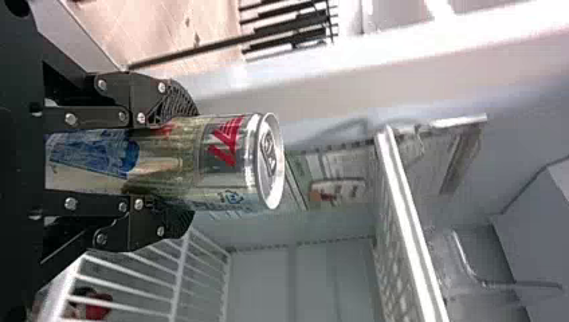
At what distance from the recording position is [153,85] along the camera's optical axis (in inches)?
5.60

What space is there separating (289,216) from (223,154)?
1.023 feet

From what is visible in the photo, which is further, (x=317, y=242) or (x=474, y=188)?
(x=317, y=242)

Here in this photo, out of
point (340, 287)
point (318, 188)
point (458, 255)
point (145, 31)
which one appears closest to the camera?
point (458, 255)

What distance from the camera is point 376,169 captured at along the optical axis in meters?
0.34

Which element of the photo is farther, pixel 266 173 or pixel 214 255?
pixel 214 255

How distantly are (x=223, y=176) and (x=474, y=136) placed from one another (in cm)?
26.5

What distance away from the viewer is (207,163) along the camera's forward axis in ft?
0.48

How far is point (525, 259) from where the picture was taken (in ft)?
1.34

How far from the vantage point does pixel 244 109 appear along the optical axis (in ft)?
0.85

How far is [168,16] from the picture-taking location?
1.48 m

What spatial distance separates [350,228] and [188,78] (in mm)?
346

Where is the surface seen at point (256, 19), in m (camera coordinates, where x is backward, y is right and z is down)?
(-2.794, -0.308, -1.351)

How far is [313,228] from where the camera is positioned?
0.48 m

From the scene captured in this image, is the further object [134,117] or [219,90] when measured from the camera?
[219,90]

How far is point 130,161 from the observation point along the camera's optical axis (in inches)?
5.96

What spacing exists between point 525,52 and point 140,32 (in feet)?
4.51

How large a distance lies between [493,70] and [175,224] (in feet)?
0.85

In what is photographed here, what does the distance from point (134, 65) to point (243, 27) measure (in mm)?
2004

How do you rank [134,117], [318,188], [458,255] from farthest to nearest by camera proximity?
1. [318,188]
2. [458,255]
3. [134,117]

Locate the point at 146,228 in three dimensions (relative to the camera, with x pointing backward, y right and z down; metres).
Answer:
(-0.139, -0.068, 0.033)

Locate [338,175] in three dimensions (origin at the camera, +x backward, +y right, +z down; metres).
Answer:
(-0.348, 0.059, 0.018)

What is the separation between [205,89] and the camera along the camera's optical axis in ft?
0.83
